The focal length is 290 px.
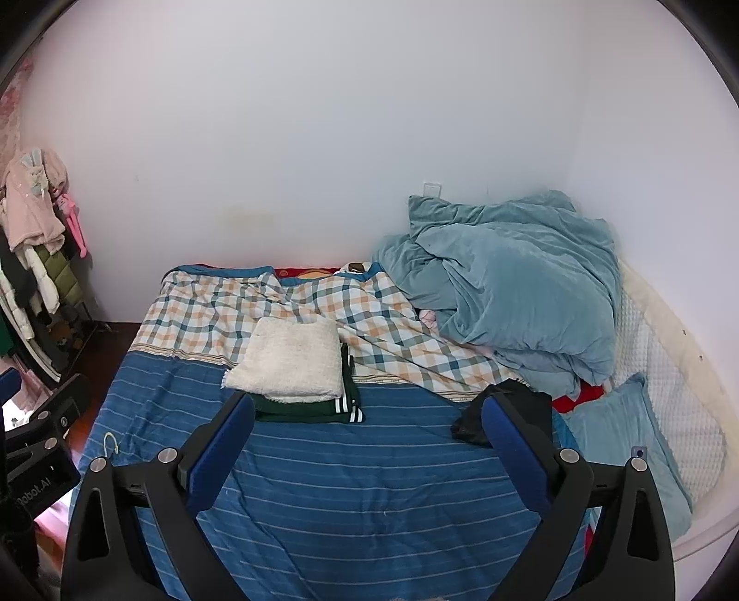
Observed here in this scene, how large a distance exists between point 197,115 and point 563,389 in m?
2.120

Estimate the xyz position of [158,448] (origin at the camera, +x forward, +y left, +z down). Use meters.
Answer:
(0.748, 0.797, 0.516)

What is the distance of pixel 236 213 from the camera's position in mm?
1320

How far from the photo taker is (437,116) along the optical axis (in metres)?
1.063

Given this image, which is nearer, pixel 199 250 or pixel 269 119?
pixel 269 119

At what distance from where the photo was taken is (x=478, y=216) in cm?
136.2

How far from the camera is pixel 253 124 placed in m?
1.023

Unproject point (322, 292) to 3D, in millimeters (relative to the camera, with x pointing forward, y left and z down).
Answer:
(1533, 266, -102)

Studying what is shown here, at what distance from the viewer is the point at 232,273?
1569 millimetres

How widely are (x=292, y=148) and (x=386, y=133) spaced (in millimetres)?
441

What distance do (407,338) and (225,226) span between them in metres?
1.130

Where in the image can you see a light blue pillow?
(624,439)

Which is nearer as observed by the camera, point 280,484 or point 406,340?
point 280,484

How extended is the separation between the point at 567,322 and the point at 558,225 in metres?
0.557

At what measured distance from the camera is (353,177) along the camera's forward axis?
1260 millimetres

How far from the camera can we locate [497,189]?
1.316 meters

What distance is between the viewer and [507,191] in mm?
1320
